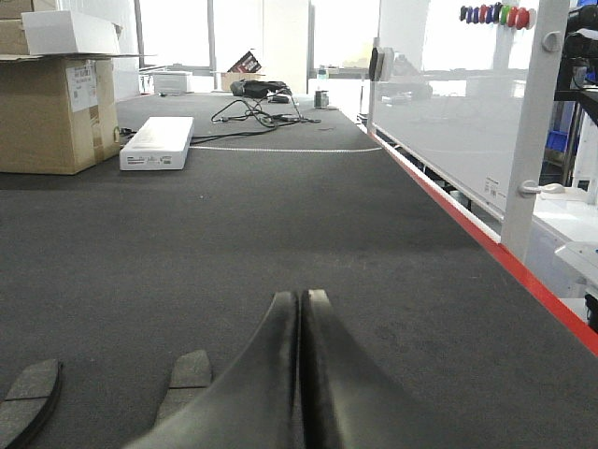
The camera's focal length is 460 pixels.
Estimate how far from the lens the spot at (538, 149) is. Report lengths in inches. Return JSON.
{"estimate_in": 25.6}
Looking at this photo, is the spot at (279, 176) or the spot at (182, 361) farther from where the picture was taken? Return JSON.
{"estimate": "spot at (279, 176)"}
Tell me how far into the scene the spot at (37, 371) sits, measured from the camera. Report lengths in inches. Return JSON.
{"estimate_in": 15.1}
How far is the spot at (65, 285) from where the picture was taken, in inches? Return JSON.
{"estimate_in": 21.3}
